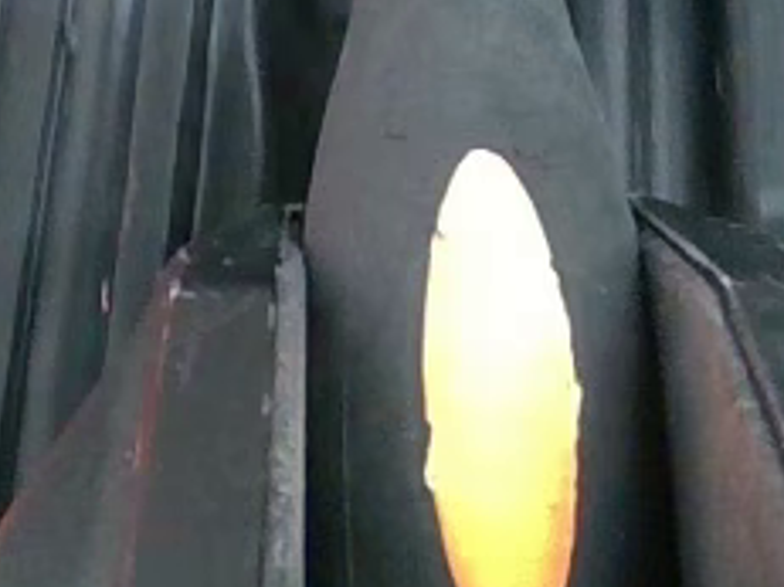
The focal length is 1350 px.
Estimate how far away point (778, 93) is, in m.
0.115
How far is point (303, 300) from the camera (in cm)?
8.1
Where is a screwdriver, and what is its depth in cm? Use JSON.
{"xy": [483, 347], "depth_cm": 7.8}
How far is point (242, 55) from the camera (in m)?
0.118
